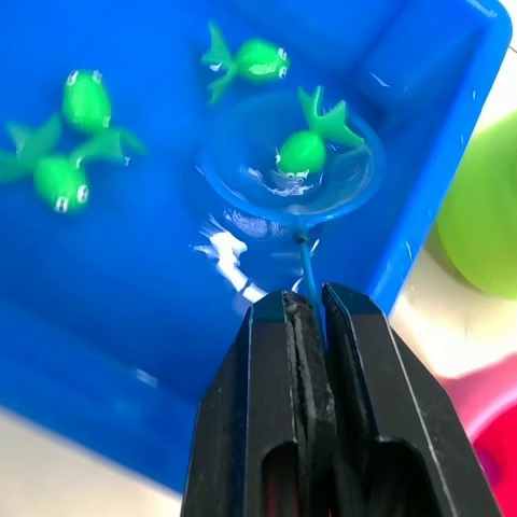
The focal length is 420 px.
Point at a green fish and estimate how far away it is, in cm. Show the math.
Position in the image: (308, 149)
Opposite edges: (281, 147), (346, 106)
Size in pixels = √((346 − 281)² + (147 − 106)²) = 77 px
Real size ≈ 3.2 cm
Distance from the camera = focal length × real size / size in pixels = 420 × 3.2 / 77 = 17.5 cm
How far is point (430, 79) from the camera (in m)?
0.18
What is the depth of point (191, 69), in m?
0.18
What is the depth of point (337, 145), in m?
0.18
